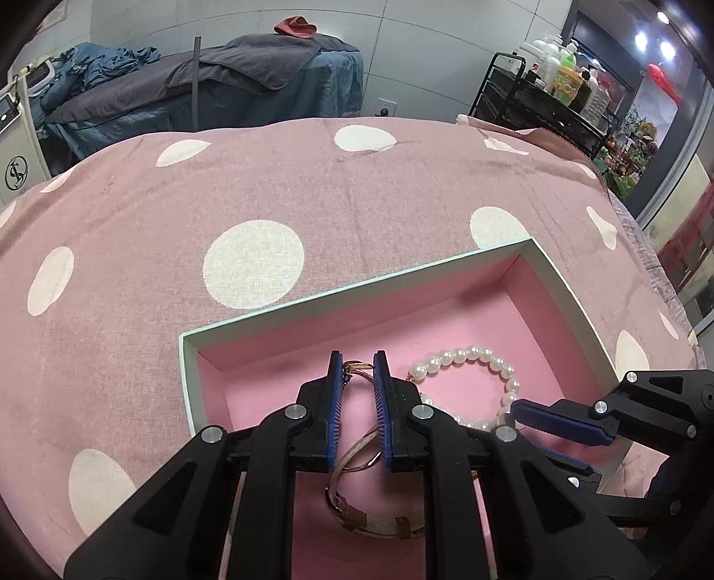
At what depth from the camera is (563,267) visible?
198 millimetres

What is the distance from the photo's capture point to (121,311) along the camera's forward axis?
126mm

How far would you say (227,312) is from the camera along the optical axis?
5.71 inches

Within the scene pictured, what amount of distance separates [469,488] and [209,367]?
116 mm

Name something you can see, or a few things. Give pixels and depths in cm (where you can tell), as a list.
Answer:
- rose-gold watch (357, 464): 11.3 cm
- open box (312, 296)
- pink polka-dot bed cover (250, 209): 19.0 cm
- pearl bracelet (464, 357)

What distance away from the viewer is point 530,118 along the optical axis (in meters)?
0.546

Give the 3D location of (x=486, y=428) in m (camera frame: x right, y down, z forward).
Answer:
(0.071, 0.076, 0.123)

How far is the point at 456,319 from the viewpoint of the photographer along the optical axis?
162 millimetres

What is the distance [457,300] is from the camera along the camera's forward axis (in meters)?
0.169

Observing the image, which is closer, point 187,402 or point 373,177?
point 187,402

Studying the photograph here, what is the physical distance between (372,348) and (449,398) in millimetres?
52

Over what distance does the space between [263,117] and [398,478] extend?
0.754 meters

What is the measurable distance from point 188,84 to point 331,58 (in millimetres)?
387

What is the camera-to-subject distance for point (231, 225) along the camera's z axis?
0.587 feet

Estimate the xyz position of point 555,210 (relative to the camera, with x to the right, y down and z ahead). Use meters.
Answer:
(0.224, -0.087, 0.241)

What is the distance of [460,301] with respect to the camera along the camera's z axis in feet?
0.555

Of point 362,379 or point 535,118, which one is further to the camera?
point 535,118

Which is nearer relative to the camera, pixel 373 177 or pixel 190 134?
pixel 373 177
